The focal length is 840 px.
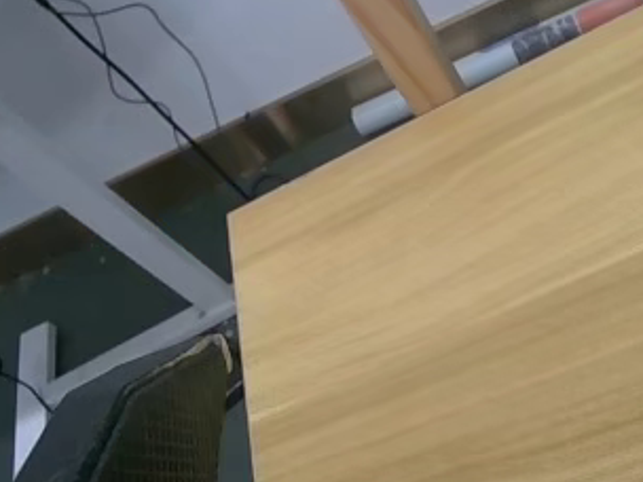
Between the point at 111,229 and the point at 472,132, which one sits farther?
the point at 111,229

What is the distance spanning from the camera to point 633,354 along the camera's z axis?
259 millimetres

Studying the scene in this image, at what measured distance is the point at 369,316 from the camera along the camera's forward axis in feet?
1.061

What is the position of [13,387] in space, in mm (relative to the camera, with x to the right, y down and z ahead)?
(-475, 232, 1359)

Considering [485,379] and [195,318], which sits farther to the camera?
[195,318]

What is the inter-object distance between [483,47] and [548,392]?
0.939m

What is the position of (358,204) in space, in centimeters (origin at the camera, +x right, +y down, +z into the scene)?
(1.7, -1.5, 36.2)

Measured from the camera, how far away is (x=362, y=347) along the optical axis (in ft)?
1.034

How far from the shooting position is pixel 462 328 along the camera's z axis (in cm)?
29.8

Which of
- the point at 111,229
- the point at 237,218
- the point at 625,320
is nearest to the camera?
the point at 625,320

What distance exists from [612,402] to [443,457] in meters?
0.058

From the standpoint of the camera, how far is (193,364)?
9.7 centimetres

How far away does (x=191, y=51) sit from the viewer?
1.125 m

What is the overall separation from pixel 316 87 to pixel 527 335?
0.931m

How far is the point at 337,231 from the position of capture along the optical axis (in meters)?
0.359

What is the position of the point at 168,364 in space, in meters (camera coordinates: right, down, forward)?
(-0.016, 0.014, 0.092)

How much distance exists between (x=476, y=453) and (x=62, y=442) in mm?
207

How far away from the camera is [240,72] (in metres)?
1.154

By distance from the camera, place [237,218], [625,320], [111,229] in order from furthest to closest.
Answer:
[111,229]
[237,218]
[625,320]

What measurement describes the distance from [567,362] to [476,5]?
2.948 ft

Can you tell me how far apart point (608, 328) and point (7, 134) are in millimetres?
775

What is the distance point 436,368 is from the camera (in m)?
0.293
